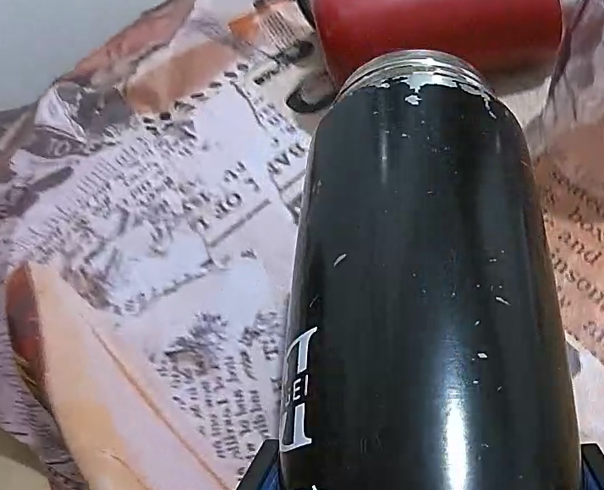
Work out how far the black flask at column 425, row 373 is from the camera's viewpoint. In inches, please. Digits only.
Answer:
3.1
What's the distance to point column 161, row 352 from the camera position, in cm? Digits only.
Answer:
20.2
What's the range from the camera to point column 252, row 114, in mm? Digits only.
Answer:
270
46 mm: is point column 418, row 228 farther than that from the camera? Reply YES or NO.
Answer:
YES
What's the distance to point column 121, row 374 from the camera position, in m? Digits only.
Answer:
0.202
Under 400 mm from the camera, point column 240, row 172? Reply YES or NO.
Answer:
YES
